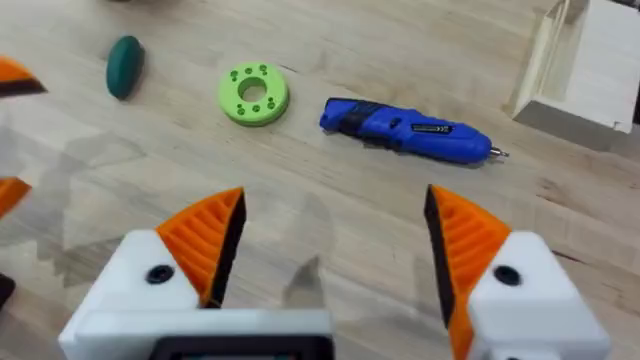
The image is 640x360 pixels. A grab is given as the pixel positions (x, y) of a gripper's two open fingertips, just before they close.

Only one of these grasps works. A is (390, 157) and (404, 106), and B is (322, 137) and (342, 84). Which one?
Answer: A

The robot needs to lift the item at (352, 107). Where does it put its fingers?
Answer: [[399, 163], [408, 105]]

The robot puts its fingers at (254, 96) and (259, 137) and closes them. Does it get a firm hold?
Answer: Yes

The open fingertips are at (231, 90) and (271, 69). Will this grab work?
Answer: No

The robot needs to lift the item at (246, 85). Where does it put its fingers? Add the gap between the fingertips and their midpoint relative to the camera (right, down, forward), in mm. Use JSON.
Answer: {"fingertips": [[257, 96], [293, 84]], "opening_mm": 51, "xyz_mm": [-65, -112, 487]}

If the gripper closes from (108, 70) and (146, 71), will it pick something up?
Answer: Yes

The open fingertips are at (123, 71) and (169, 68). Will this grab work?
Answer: No

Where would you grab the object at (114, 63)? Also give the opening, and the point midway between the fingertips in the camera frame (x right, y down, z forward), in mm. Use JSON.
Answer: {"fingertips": [[102, 73], [151, 71]], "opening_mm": 66, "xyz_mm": [-267, -138, 496]}

